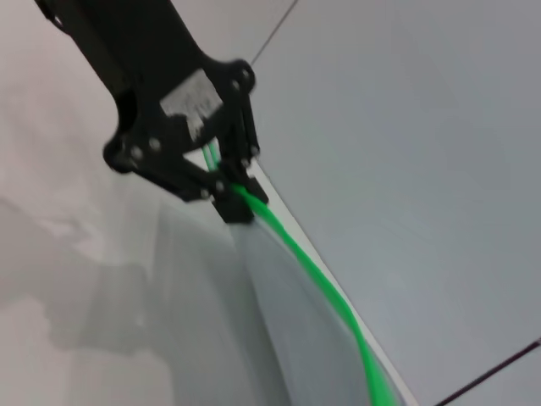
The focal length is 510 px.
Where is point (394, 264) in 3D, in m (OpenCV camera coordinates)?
(0.117, 0.058, 0.482)

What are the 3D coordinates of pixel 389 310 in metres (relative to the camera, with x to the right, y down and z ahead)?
(0.113, 0.102, 0.484)

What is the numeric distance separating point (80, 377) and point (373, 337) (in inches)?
11.61

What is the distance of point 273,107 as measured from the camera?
589 mm

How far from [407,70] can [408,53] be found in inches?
0.62

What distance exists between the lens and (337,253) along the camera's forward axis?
523mm

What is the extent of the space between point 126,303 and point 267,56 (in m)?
0.36

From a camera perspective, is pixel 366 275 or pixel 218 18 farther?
pixel 218 18

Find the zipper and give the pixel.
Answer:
[312,263]

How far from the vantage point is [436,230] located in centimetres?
45.7

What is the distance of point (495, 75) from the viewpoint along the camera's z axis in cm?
43.1

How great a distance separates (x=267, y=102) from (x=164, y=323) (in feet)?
1.07

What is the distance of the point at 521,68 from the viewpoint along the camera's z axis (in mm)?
419

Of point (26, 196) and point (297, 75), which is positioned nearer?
point (26, 196)

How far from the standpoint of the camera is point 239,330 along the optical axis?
38.3cm

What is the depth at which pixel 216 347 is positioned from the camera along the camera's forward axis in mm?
358

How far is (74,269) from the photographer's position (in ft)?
1.07

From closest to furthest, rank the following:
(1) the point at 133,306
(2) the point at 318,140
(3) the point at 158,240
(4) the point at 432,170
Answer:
(1) the point at 133,306
(3) the point at 158,240
(4) the point at 432,170
(2) the point at 318,140
